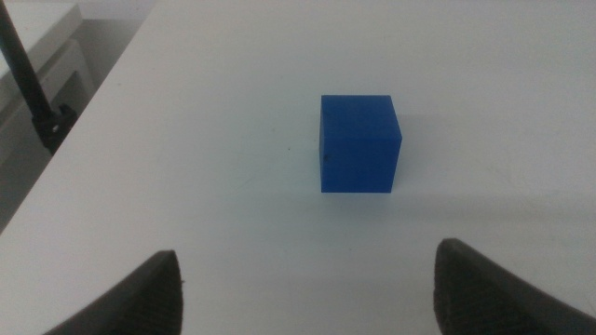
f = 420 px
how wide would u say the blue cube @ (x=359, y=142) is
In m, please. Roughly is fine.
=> 0.05 m.
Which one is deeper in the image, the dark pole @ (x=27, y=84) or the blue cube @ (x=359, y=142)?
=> The dark pole.
